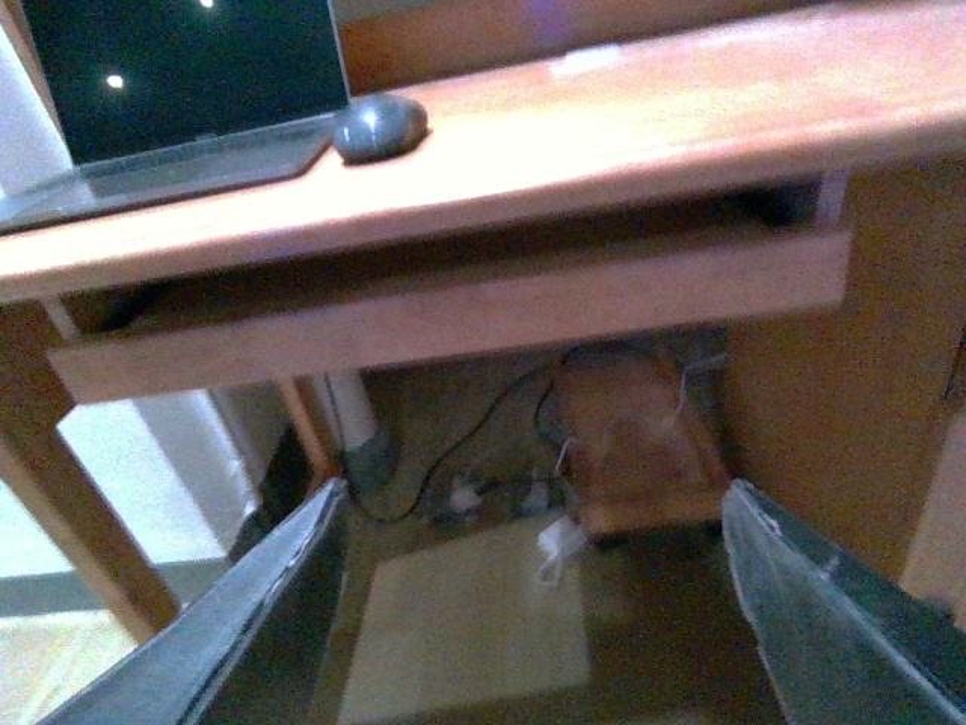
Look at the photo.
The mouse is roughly 2.7 in across.
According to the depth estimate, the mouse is 16.5 in from the camera.
